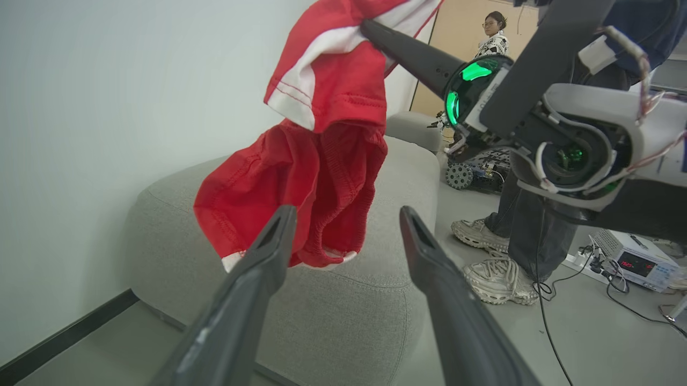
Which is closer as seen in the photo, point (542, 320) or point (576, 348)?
point (576, 348)

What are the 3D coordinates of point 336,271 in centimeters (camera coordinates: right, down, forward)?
(-1.4, 9.6, 37.4)

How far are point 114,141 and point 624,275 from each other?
5.788 feet

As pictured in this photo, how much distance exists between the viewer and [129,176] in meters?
0.483

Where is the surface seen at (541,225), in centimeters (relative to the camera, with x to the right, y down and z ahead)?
(58.1, 6.2, 76.2)

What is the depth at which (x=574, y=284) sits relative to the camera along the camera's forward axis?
100.5 cm

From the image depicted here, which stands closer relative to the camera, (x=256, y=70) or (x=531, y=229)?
(x=256, y=70)

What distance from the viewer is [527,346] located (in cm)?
70.9

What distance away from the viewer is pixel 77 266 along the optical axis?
0.446m

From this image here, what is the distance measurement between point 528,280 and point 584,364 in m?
0.259

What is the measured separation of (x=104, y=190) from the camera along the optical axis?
450mm

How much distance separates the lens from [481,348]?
0.060 meters

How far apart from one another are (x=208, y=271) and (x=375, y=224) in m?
0.291

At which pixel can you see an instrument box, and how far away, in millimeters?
[633, 260], 1048 millimeters

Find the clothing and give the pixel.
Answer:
(316, 161)

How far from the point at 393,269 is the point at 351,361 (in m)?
0.146

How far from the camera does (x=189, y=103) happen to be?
0.544m

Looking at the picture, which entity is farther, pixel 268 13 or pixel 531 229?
pixel 531 229

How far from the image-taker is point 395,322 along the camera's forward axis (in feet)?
1.187

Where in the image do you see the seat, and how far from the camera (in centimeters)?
(348,310), 36.0 centimeters
